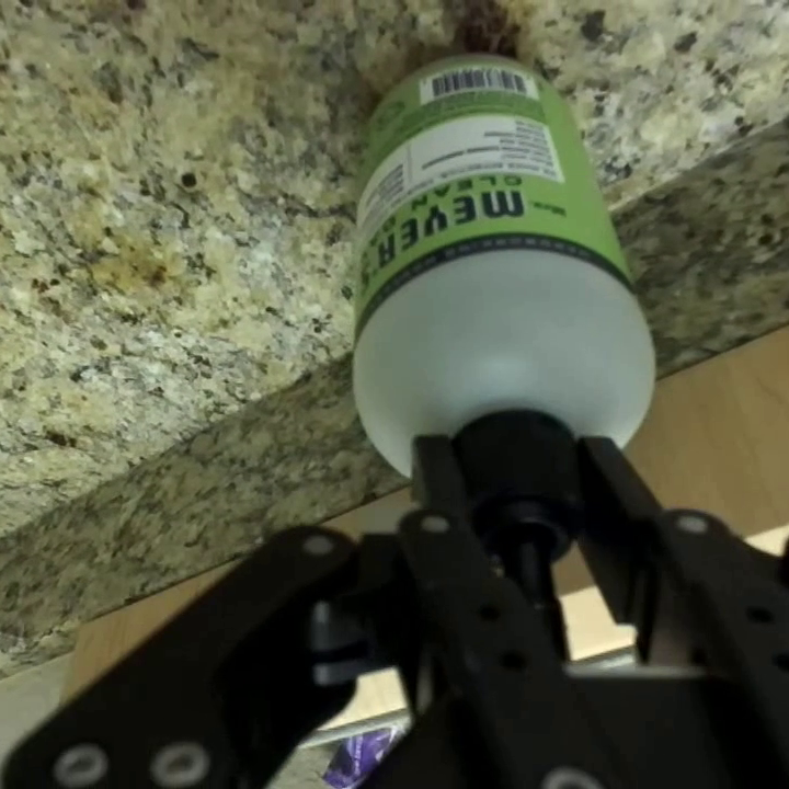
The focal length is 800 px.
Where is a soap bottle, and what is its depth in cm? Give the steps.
Position in the image: (496, 270)
Edges: (356, 277), (617, 239)
Size in the image = sqrt((617 - 356)^2 + (277 - 239)^2) = 264 px
Actual size: about 5.9 cm
Depth = focal length * actual size / size in the image = 800 * 5.9 / 264 = 17.9 cm
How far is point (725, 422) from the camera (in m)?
0.198
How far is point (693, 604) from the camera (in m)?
0.105
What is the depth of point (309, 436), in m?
0.305
